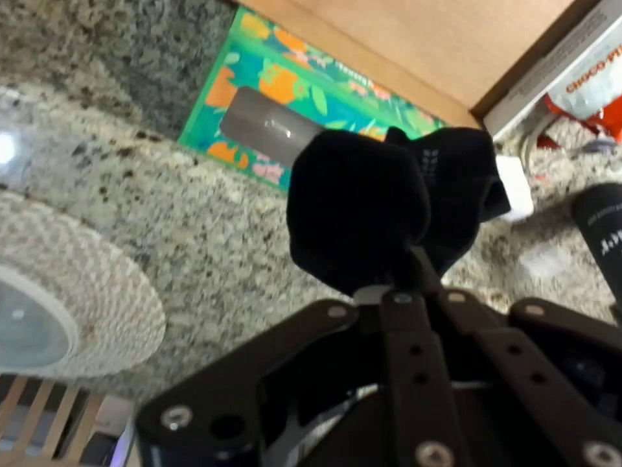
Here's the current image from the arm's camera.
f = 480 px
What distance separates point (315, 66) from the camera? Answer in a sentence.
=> It's 15.5 inches away.
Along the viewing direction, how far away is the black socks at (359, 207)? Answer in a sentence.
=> The camera is 6.3 inches from the black socks at (359, 207).
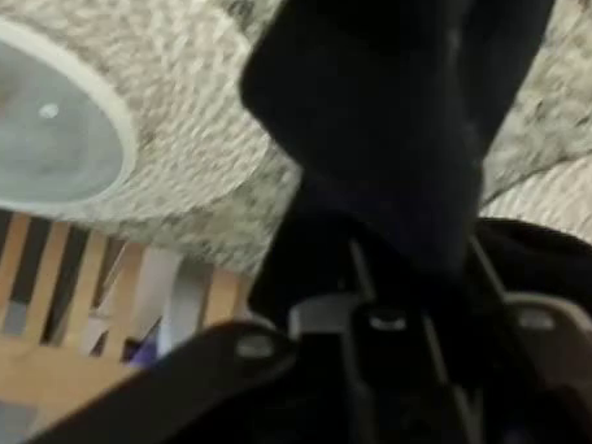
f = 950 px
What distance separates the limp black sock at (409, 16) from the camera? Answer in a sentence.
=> It's 5.0 inches away.
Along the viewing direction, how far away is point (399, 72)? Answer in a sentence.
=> The camera is 5.1 inches from point (399, 72).
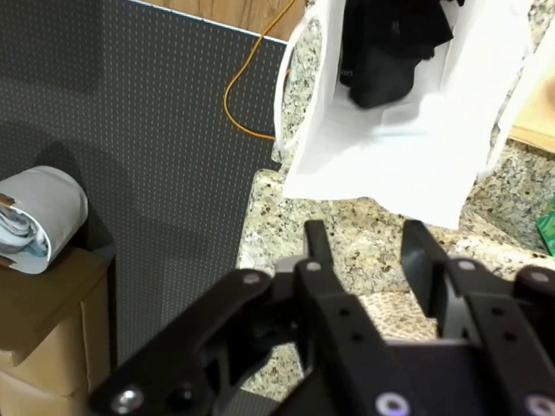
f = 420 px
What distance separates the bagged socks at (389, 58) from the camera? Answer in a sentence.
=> It's 19.6 inches away.
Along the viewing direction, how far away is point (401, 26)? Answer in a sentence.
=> The camera is 18.9 inches from point (401, 26).
